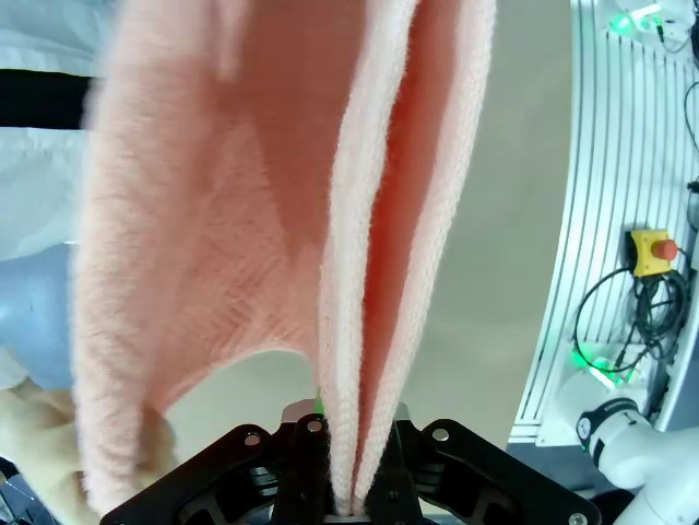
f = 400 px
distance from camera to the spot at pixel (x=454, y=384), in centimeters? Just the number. 54.3
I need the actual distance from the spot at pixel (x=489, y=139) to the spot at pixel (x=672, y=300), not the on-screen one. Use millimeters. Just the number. 561
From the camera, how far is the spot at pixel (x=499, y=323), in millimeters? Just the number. 518
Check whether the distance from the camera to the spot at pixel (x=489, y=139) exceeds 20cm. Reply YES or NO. YES
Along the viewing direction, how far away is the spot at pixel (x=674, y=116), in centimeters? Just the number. 54.4
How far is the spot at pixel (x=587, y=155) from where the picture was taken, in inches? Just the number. 22.9
